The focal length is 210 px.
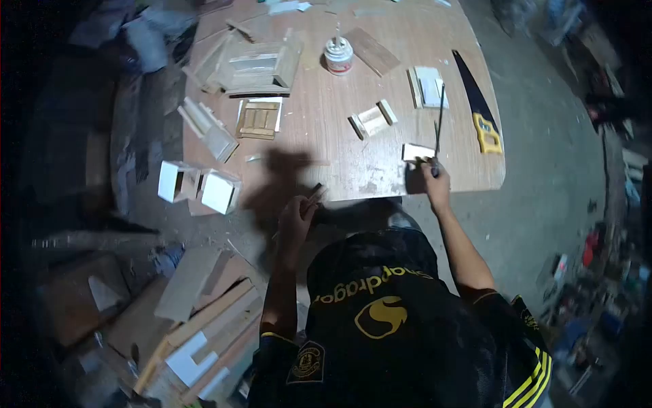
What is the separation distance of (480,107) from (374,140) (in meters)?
0.425

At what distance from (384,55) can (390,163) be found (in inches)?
14.52

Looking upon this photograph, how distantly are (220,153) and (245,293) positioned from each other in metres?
1.230

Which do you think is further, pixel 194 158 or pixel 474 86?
pixel 194 158

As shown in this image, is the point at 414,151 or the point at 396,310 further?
the point at 414,151

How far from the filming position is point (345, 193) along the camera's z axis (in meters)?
0.634

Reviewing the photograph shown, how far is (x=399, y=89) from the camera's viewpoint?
56.4 cm

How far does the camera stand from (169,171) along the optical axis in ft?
1.527

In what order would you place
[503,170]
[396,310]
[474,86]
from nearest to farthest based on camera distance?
[396,310], [474,86], [503,170]

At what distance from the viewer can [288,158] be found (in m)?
0.622

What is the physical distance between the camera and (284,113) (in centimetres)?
59.4

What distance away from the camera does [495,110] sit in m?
0.539

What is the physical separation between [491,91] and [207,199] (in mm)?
1084

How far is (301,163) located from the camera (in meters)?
0.623

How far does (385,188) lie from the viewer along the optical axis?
628 millimetres

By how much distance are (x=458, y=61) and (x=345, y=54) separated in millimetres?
443

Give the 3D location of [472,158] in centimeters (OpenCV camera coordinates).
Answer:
(45.9, -17.9, 58.9)

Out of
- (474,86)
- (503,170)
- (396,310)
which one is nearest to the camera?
(396,310)

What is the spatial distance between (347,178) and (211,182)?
0.428 meters

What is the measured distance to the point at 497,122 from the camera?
54.8 cm

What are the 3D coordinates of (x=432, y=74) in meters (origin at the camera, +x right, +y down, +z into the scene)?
(0.301, -0.433, 0.509)

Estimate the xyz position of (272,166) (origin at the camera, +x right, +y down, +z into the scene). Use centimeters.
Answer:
(-20.6, -14.1, 63.0)
